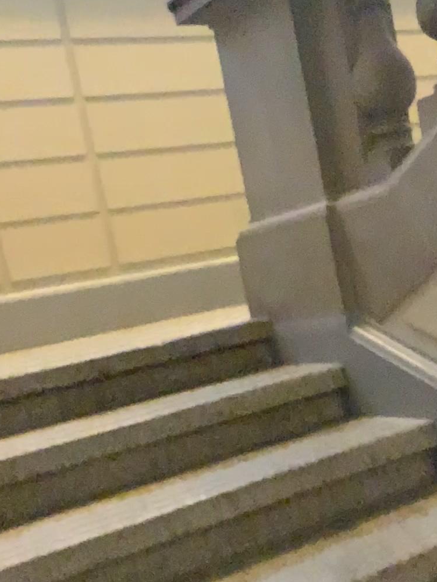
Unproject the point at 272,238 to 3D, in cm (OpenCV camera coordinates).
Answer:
(16, -15, 273)

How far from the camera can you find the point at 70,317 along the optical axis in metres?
4.90

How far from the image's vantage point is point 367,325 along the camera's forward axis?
2463 mm

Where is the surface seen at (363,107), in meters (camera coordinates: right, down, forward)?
(0.38, -0.47, 2.45)

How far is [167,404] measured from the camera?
7.83 ft

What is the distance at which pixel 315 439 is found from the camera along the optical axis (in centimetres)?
226

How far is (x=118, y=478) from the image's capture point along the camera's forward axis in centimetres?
219

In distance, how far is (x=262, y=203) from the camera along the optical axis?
9.14 feet

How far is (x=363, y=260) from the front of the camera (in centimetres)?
245

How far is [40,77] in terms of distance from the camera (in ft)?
16.5

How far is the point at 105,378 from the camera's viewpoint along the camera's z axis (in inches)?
102

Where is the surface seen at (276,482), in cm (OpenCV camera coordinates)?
(12, 42, 201)

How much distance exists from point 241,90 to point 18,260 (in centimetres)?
245
